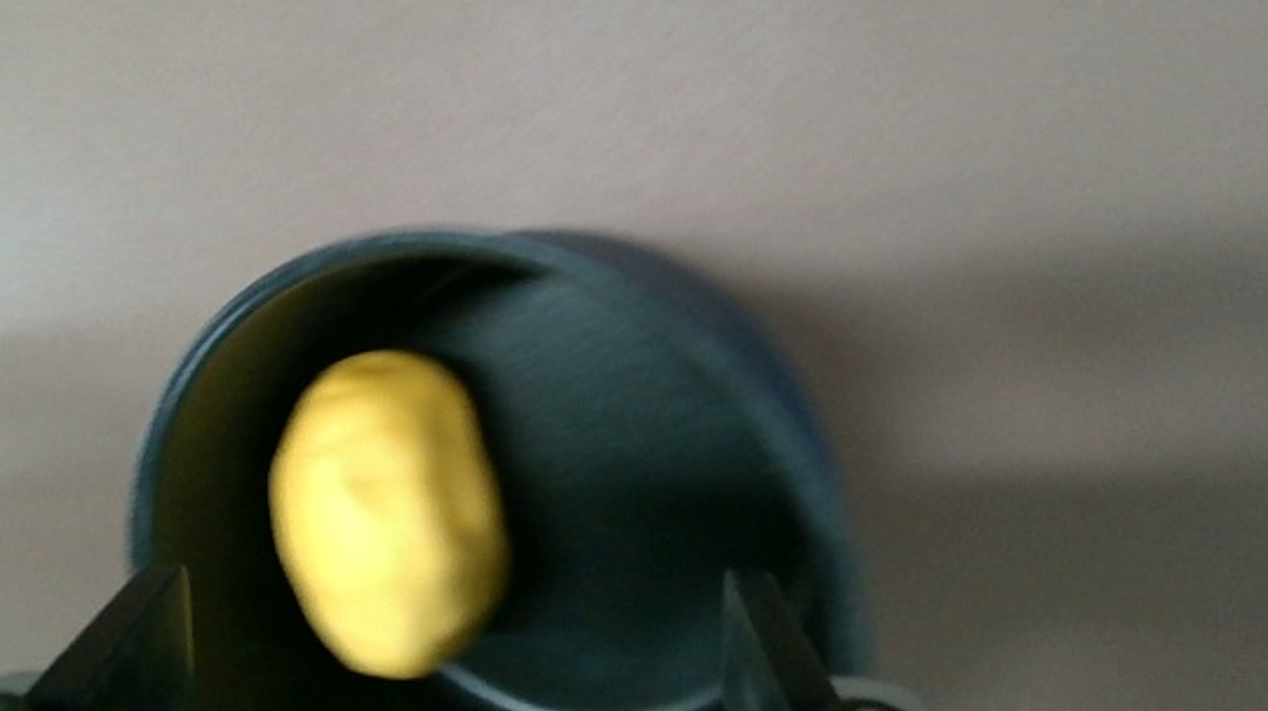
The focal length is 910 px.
The overall length of the potato located at (386, 510) works out to 0.089 meters.
The potato located at (386, 510) has a depth from the camera of 0.245 meters.
Measured across, the potato located at (386, 510) comes to 0.063 meters.
